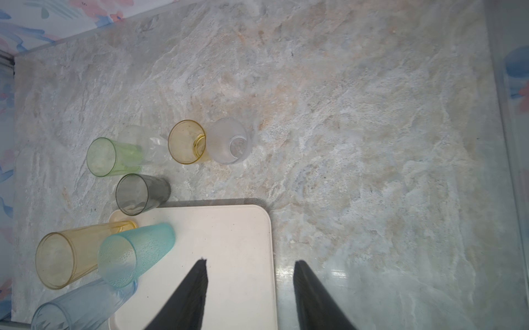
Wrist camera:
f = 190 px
Input: Turning the camera which way, left or right, would fail to move the tall amber tumbler at <67, 250> toward the centre of the frame?
[1] left [2] right
Output: [2]
Input: Should someone push the tall amber tumbler at <67, 250> rightward, as the camera sees it, to bring it within the gripper's reach?
[1] no [2] yes
Output: [2]
Input: Would pulling the pale blue tumbler at <131, 250> to the right bring it closer to the centre of the photo?
[1] no [2] yes
Output: [2]
